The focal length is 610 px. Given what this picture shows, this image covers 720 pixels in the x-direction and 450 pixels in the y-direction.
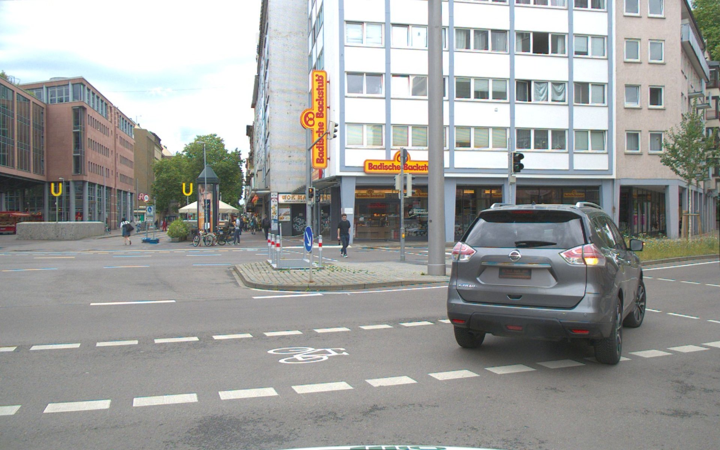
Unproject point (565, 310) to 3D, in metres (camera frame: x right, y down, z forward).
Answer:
(1.93, 0.82, 5.87)

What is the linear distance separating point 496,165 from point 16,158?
62.6 m

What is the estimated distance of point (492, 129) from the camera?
3664 centimetres

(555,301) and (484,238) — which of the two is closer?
(555,301)

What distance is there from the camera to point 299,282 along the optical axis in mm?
14367

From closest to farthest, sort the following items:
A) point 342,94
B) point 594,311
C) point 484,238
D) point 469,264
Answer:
1. point 594,311
2. point 469,264
3. point 484,238
4. point 342,94

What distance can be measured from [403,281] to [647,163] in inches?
1192

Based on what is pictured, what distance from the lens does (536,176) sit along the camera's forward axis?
37.1 meters

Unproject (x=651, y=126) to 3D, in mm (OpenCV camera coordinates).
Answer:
(18460, -5859, 39111)

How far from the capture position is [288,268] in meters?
18.0

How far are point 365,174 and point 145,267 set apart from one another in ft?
54.7

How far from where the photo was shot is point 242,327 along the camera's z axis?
342 inches

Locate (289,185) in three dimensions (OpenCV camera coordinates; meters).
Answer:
(-6.11, -2.74, 48.36)

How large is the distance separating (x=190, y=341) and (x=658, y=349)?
574 cm

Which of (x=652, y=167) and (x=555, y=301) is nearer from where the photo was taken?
(x=555, y=301)

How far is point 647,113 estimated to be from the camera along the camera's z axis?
1537 inches

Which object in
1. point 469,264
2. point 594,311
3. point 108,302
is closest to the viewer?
point 594,311

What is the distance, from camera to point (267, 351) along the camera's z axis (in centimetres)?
707

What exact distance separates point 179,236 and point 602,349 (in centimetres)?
4138

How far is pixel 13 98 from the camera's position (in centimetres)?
7332

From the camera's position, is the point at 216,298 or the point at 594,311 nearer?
the point at 594,311

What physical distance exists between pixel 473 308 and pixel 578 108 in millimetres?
34388

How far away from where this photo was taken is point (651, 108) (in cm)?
3908
